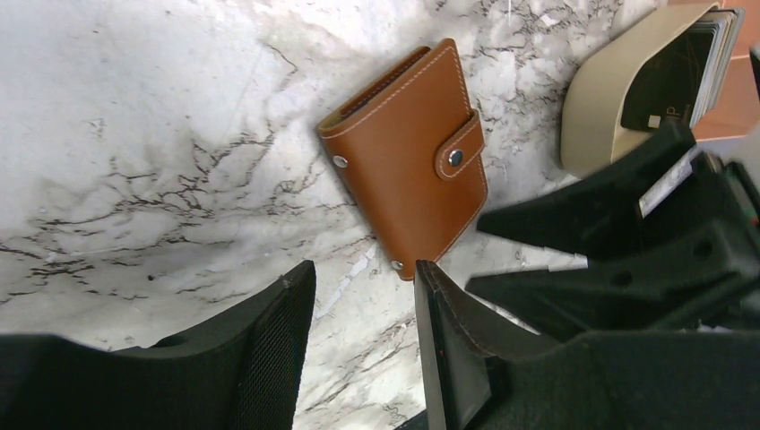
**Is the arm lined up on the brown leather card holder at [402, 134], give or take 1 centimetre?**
no

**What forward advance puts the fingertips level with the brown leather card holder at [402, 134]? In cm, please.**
6.1

